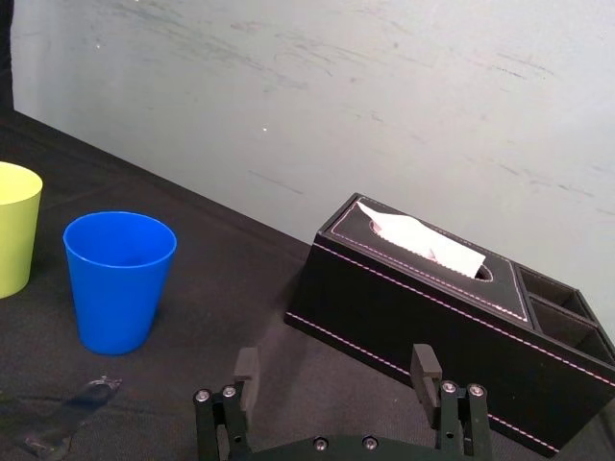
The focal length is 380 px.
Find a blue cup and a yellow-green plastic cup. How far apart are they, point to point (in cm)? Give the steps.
Blue cup: pixel (120, 252), depth ≈ 26.7 cm
Yellow-green plastic cup: pixel (20, 182), depth ≈ 26.6 cm
Difference across the image ≈ 8.6 cm
Depth difference = 26.7 - 26.6 = 0.1 cm
Total distance = √(difference across the image² + depth difference²) = √(8.6² + 0.1²) = 8.6 cm
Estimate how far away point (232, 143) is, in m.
0.745
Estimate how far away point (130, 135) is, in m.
0.821
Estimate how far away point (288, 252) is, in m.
0.443
